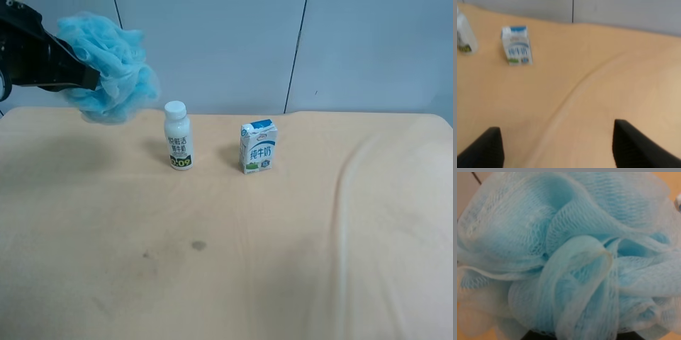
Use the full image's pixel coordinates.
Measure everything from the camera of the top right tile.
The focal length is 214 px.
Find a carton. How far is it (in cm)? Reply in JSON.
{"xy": [517, 46], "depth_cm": 53.0}
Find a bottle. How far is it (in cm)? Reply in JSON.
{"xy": [463, 35], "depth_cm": 55.5}
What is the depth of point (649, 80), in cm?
56.9
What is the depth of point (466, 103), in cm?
51.7
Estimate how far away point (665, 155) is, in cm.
8.1
